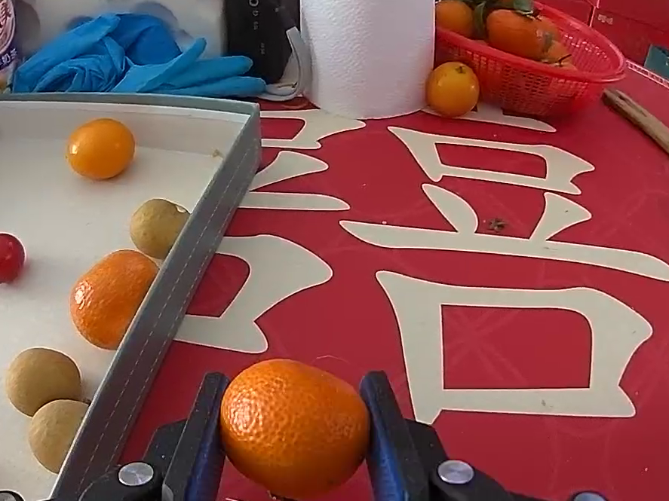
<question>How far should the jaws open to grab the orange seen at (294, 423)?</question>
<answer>I'd estimate 3.4 centimetres.</answer>
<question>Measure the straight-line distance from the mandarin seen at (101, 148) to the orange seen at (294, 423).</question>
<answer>roughly 18.6 centimetres</answer>
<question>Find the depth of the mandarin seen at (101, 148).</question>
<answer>Approximately 21.8 centimetres.</answer>
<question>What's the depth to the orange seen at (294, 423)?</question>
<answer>9.1 centimetres, roughly.</answer>
